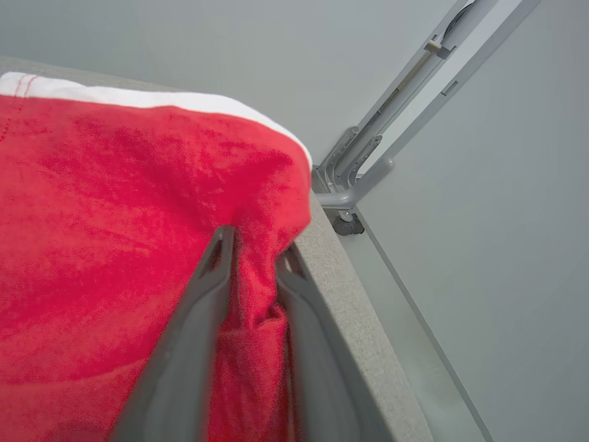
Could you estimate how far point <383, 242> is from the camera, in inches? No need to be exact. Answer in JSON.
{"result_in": 33}

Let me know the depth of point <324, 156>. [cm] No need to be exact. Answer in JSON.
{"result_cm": 92}

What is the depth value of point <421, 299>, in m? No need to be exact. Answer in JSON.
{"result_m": 0.74}

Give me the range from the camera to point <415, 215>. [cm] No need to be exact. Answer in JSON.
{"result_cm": 76}

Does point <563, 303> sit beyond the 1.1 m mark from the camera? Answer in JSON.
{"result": false}

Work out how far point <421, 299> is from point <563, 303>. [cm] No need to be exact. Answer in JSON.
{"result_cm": 26}

